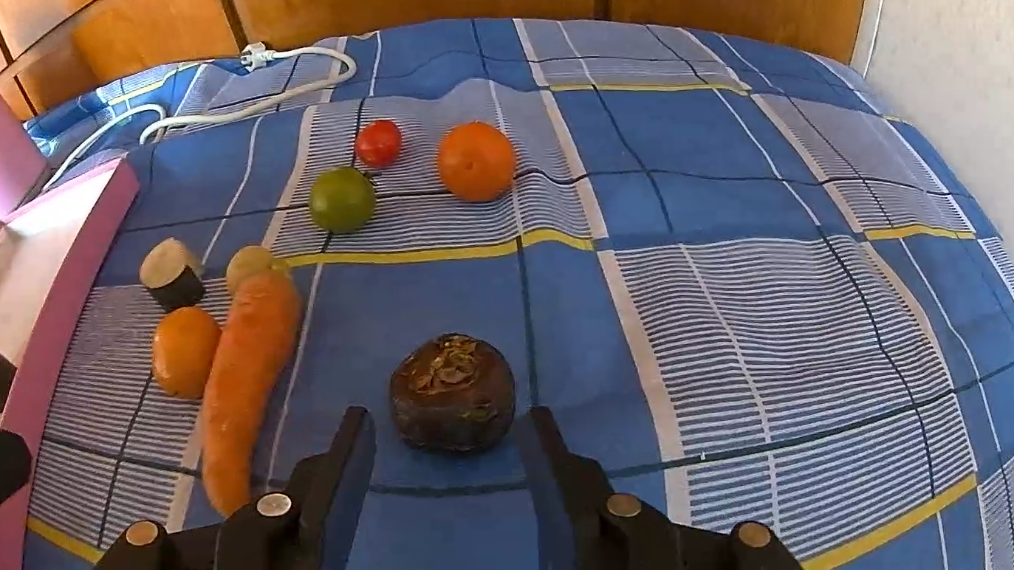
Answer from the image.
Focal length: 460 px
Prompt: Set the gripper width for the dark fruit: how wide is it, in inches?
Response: About 1.6 inches

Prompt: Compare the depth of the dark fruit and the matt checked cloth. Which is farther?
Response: The matt checked cloth

